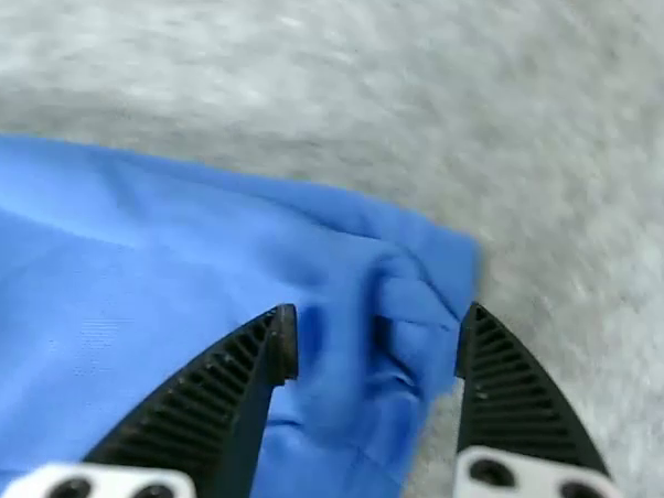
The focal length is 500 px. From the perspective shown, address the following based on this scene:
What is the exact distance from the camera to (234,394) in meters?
0.098

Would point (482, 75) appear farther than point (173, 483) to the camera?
Yes

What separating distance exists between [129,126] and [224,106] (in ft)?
0.096

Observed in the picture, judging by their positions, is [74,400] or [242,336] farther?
[74,400]

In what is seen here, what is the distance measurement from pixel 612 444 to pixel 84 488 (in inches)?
7.67

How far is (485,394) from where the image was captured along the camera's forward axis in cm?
9.4

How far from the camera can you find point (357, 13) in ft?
0.466

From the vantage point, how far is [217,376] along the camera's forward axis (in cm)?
10.3

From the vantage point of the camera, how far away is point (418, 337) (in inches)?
6.24

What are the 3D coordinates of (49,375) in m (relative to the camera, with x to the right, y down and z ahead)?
(-0.089, 0.040, 0.156)

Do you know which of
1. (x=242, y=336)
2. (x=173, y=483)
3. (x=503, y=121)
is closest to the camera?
(x=173, y=483)

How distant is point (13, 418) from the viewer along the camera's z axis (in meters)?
0.159

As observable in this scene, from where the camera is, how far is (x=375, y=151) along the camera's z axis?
0.508 feet

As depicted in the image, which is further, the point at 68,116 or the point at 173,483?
the point at 68,116

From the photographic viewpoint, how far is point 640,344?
0.601 ft

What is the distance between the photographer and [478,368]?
102 millimetres

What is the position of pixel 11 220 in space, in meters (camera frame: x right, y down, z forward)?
(-0.092, -0.008, 0.142)

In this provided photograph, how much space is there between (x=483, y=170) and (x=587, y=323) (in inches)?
2.68

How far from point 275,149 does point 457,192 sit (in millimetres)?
59

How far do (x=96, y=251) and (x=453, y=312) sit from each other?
10.9 cm

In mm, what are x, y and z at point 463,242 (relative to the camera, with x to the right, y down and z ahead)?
(41, -2, 159)

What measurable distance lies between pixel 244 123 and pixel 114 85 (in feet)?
0.128

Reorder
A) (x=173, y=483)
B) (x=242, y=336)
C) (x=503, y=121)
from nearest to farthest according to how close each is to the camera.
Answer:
(x=173, y=483) → (x=242, y=336) → (x=503, y=121)
